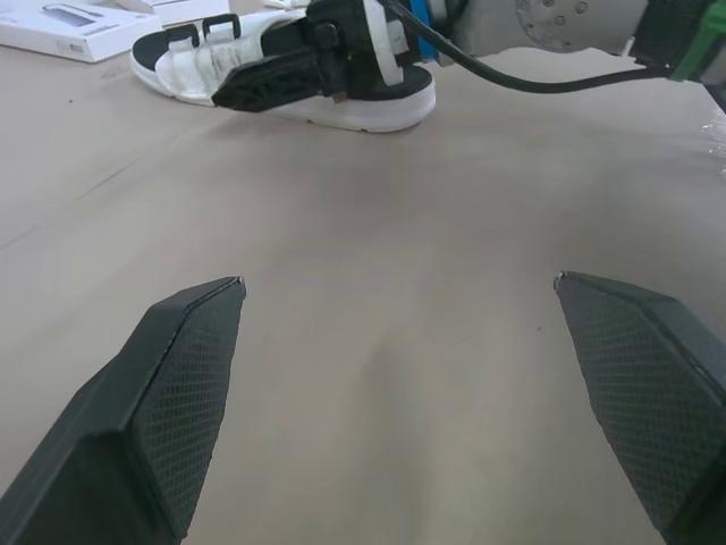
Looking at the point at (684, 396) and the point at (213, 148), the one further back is the point at (213, 148).
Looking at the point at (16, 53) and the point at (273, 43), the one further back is the point at (16, 53).
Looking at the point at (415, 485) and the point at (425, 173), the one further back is the point at (425, 173).
